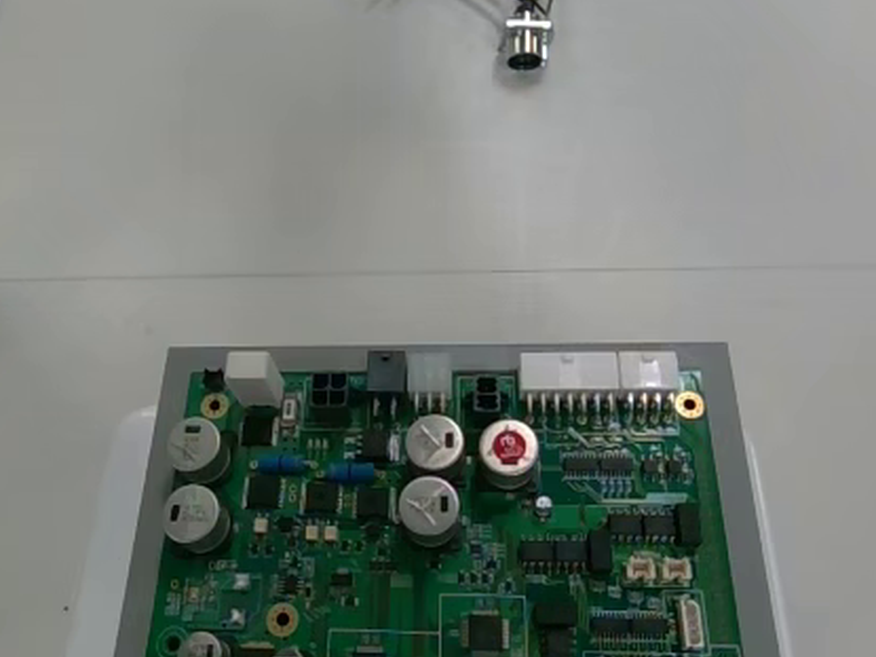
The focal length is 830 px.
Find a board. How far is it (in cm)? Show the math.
Pixel: (575, 649)
Opposite edges: (157, 590), (736, 621)
Span in the image = √((736 - 157)² + (621 - 590)²) = 580 px
Physical span ≈ 17.5 cm
Depth = focal length × physical span / span in the image = 830 × 17.5 / 580 = 25.0 cm
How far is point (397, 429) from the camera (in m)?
0.275
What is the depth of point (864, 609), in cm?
35.4
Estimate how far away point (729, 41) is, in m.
0.535
